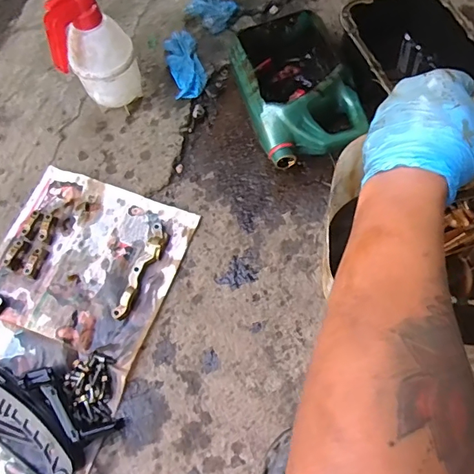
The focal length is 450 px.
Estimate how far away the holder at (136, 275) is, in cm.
76.3
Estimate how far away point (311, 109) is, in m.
0.763
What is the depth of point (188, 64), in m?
0.920
